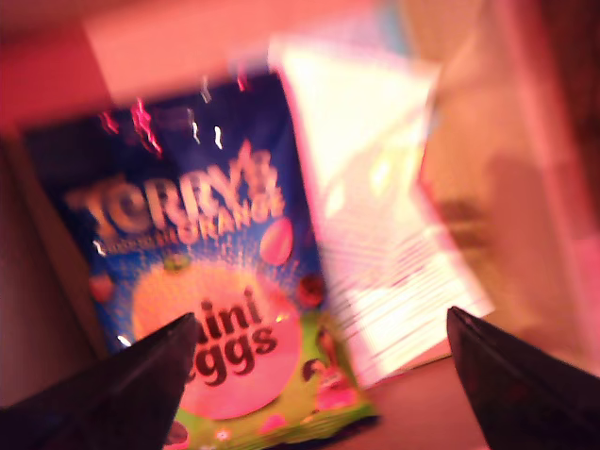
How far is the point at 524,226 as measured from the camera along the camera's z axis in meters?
0.170

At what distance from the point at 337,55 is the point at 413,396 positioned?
0.482 feet

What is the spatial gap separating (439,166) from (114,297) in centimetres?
13.4

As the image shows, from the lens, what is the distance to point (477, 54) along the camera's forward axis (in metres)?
0.156

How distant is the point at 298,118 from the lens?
6.42 inches

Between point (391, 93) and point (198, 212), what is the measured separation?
8.4 centimetres

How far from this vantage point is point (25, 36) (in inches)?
6.29

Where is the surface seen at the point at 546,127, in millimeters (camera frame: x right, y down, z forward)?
(93, -37, 161)

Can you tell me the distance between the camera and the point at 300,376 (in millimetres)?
164

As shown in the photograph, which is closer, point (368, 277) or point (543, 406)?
point (543, 406)

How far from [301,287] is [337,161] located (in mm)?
51

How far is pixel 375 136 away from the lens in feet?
0.536

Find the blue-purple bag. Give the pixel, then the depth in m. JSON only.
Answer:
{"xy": [197, 282], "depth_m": 0.159}

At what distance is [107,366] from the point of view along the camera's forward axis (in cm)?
9.6

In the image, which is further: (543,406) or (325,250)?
(325,250)

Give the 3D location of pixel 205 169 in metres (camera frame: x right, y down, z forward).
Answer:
(-0.035, -0.020, 0.156)

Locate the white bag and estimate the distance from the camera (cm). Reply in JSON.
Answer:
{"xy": [375, 215], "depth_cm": 17.0}

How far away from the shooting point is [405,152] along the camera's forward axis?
164 millimetres
